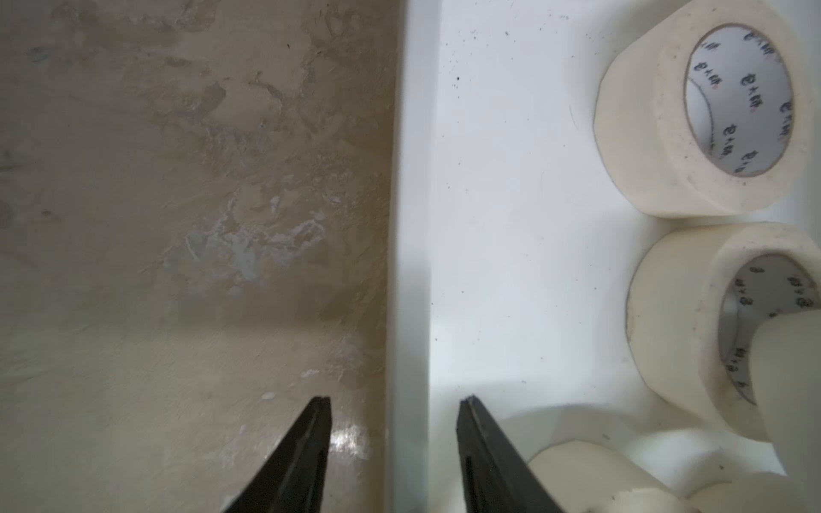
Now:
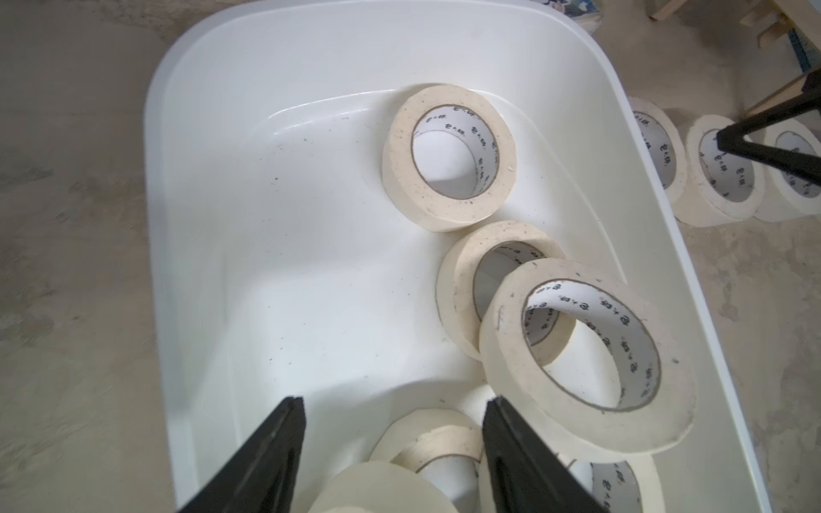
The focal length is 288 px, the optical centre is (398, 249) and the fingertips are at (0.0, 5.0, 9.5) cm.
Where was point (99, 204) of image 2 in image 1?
[95, 47]
